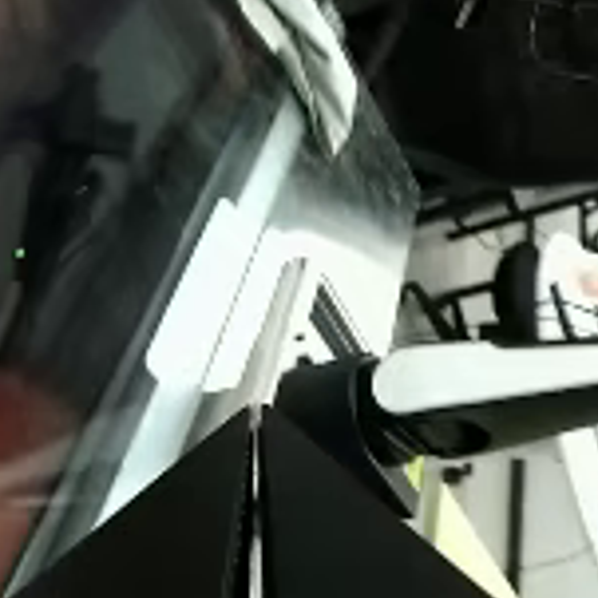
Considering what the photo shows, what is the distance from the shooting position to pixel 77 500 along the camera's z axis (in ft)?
1.855

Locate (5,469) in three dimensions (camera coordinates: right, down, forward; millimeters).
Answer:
(-163, 95, 522)

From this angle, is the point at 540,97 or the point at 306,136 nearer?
the point at 306,136

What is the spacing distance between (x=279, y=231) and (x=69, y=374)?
327mm

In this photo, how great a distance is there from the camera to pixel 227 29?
2.841 feet

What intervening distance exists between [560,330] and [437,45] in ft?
1.800

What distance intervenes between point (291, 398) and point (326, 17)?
528 millimetres

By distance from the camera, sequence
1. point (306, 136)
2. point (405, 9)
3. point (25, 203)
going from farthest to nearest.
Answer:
1. point (405, 9)
2. point (306, 136)
3. point (25, 203)

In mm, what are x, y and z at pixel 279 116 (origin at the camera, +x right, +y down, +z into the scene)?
(-19, -176, 919)

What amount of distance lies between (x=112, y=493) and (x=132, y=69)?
32.0 cm

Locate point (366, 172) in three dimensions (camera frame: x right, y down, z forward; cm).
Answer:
(7.6, -14.4, 108.9)

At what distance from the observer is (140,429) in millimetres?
631

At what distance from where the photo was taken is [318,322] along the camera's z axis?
87.7 cm

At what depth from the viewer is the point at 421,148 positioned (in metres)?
1.747

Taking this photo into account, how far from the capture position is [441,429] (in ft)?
2.343

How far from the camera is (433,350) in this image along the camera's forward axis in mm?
723

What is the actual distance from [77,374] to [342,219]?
46.8 centimetres

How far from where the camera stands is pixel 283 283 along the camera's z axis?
850 mm

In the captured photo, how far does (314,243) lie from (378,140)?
27.2cm

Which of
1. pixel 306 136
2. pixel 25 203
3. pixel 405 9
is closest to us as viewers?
pixel 25 203

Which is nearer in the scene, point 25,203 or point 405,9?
point 25,203

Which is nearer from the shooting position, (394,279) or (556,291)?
(394,279)

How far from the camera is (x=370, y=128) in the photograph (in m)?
1.131
